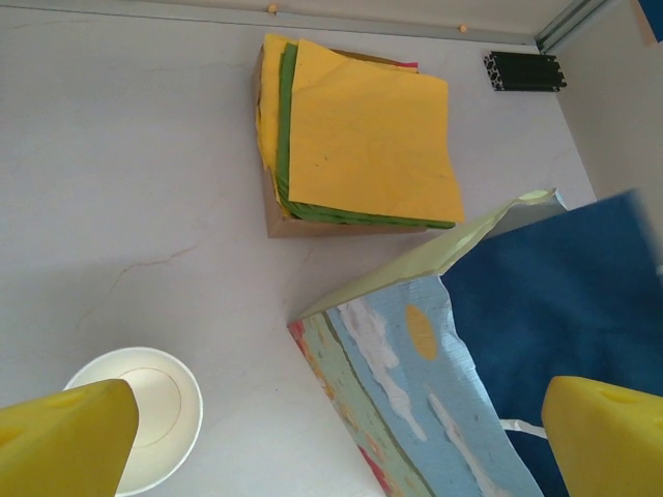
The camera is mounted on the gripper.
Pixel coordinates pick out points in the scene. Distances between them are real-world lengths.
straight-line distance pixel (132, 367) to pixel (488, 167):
0.521 m
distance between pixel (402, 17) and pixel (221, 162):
0.387 m
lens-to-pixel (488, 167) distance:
0.596 m
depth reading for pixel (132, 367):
0.330 m
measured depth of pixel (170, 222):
0.413 m
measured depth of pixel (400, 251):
0.501 m
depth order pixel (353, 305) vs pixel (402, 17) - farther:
pixel (402, 17)
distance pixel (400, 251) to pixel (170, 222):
0.265 m
